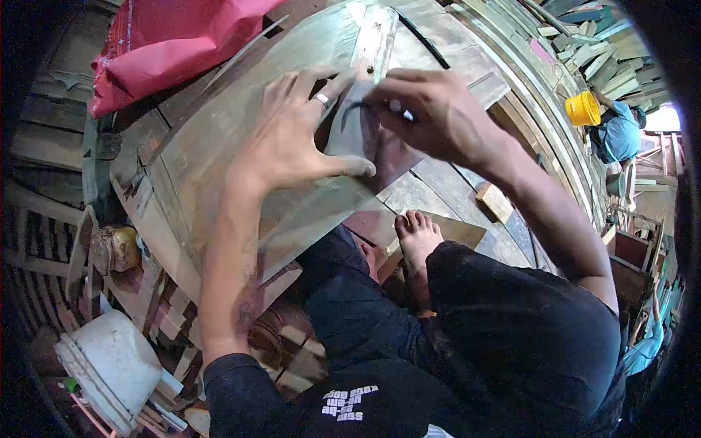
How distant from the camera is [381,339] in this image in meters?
0.36

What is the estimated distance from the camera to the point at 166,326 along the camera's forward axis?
0.42m

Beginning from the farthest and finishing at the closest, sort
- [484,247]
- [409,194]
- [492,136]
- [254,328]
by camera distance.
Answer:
[409,194] > [254,328] > [484,247] > [492,136]

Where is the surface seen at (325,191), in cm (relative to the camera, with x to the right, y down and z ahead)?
(-2.6, -3.9, 26.9)

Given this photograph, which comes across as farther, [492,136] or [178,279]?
[178,279]

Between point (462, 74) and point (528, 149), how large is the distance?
1.00m

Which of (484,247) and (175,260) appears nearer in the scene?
(175,260)

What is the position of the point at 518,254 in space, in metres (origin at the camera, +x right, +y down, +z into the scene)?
(1.012, 0.179, 1.043)

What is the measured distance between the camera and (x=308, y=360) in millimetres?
1078

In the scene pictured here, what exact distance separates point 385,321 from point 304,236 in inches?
9.15

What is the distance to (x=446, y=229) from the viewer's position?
0.66 metres

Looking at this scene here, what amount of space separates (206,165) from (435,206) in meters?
0.95

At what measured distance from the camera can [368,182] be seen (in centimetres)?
27.4

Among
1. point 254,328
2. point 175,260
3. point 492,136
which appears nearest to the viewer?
point 492,136

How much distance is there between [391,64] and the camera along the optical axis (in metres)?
0.23

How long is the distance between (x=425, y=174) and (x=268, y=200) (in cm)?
85.7

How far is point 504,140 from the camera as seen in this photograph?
0.531 feet

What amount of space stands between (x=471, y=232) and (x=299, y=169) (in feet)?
1.69

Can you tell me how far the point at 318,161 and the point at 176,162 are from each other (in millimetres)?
221

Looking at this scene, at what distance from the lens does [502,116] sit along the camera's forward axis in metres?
0.83

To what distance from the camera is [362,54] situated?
21.7 cm

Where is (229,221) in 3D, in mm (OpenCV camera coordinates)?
(-118, -3, 203)
